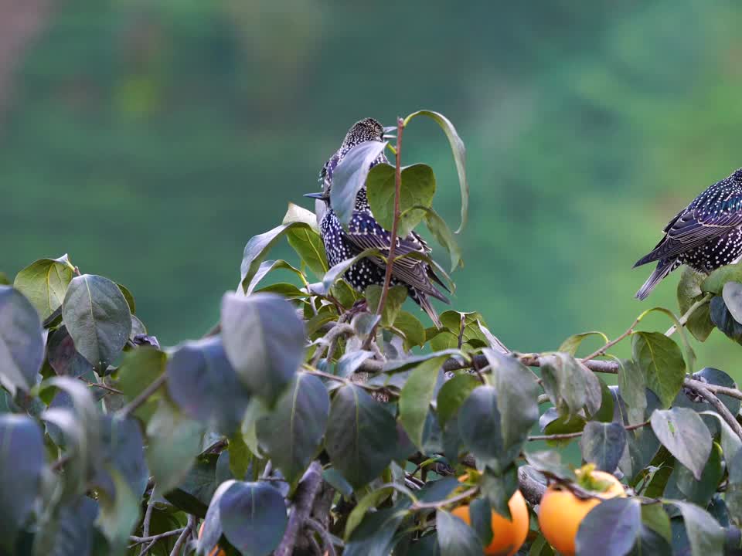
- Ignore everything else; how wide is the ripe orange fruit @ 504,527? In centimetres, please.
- 7.0 cm wide.
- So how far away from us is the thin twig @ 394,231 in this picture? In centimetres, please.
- 134.7 cm or so.
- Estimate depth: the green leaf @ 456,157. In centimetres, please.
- The depth is 128.4 cm.
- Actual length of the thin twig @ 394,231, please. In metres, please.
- My estimate is 0.215 m.
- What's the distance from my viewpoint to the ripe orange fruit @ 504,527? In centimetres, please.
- Around 128.2 cm.
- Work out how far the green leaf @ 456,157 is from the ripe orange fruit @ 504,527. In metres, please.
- About 0.331 m.
